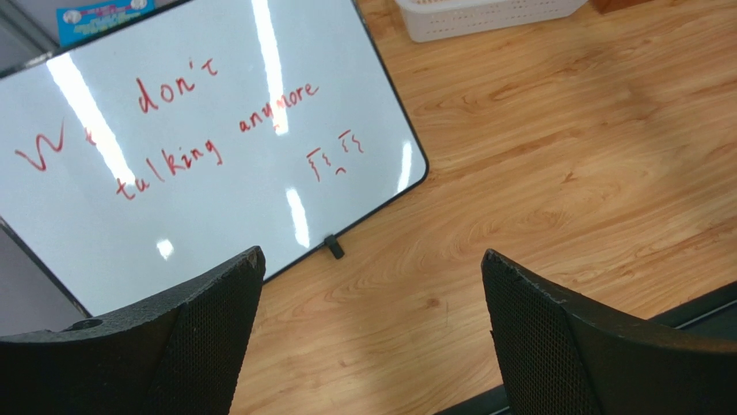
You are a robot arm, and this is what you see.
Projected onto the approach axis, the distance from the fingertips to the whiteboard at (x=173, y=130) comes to 23cm.
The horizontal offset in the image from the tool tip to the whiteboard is 21cm left.
